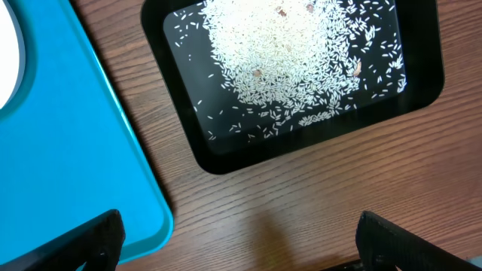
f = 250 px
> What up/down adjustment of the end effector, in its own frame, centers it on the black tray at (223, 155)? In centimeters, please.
7.5 centimeters down.
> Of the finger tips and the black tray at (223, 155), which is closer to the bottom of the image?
The finger tips.
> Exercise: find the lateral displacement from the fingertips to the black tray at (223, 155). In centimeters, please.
2.0 centimeters left.
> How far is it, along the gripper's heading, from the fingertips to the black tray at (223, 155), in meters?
0.187 meters.
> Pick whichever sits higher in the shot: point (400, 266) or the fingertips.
The fingertips.
